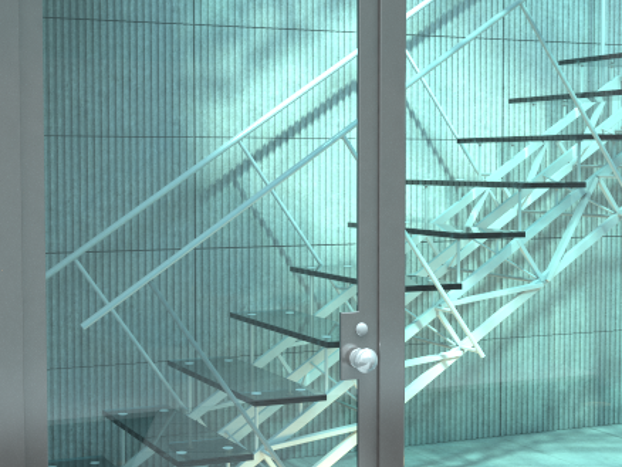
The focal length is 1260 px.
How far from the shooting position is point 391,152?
8.70 ft

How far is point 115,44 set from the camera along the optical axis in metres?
2.41

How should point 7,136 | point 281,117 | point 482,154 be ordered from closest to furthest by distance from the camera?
1. point 7,136
2. point 281,117
3. point 482,154

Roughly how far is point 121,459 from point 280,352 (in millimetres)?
386

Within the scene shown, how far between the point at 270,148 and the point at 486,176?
514 millimetres

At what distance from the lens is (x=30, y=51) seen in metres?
2.34

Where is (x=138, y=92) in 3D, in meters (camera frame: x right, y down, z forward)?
(-0.33, -0.27, 2.43)

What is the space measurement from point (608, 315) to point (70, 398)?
126 centimetres

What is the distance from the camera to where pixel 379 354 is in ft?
8.75

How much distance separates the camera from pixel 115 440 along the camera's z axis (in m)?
2.45

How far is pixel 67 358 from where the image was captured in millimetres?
2403

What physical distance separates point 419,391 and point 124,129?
33.7 inches

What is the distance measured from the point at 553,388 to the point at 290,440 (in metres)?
0.65

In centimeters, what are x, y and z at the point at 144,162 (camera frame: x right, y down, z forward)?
(-32, -14, 245)

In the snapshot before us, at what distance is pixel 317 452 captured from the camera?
263 cm

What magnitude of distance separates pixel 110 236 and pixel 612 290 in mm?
1200

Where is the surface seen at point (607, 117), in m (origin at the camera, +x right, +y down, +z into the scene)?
(0.68, -0.27, 2.89)

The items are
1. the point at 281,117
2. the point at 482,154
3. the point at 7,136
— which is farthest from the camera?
the point at 482,154

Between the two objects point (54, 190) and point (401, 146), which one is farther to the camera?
point (401, 146)

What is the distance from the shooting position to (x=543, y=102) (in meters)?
2.81

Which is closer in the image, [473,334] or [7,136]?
[7,136]

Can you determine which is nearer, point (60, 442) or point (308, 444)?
point (60, 442)

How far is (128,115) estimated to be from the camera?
2427mm
